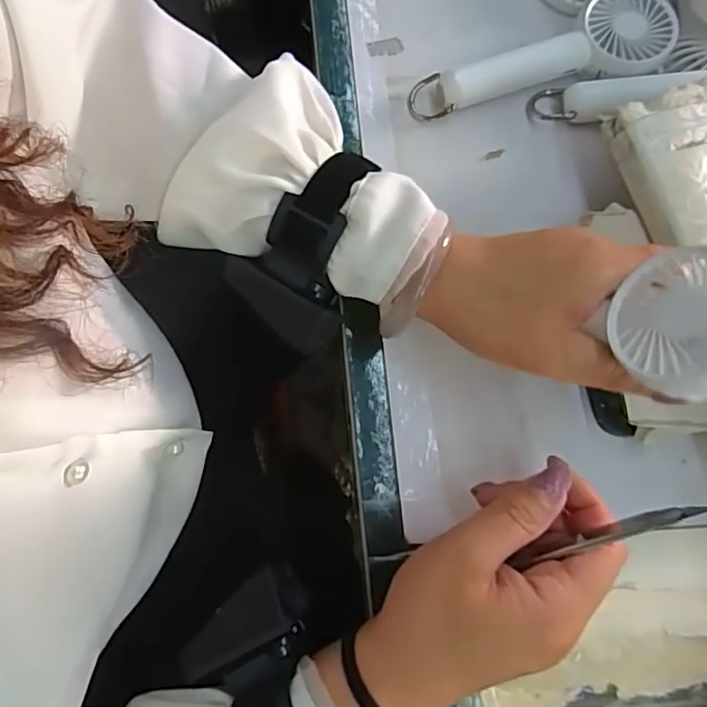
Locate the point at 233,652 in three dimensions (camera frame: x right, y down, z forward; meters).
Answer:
(-0.062, 0.143, 0.295)

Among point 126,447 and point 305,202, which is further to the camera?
point 305,202

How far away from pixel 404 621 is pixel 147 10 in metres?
0.306

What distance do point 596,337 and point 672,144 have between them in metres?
0.133

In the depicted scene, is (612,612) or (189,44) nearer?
(189,44)

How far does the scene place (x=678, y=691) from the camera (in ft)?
1.077

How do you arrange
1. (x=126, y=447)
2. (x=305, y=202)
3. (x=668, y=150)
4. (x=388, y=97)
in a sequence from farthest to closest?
(x=388, y=97)
(x=668, y=150)
(x=305, y=202)
(x=126, y=447)

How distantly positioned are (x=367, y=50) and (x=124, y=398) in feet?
0.907

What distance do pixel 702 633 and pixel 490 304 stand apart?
0.677 feet

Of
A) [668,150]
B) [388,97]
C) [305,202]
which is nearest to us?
[305,202]

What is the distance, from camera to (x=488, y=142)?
361 millimetres

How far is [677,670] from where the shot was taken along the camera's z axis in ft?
1.077

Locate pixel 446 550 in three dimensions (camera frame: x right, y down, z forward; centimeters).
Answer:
(3.7, 8.2, 26.7)

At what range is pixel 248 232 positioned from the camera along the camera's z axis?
0.289 metres

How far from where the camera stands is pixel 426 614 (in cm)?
26.2

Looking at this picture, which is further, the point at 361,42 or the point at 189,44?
the point at 361,42

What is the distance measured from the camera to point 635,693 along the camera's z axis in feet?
1.068

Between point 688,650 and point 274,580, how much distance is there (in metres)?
0.210

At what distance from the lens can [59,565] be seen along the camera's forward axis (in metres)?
0.209

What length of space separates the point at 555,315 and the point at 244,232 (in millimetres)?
154

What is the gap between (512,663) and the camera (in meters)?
0.259

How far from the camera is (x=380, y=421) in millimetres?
332

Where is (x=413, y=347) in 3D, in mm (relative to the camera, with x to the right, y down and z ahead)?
(32, -7, 336)
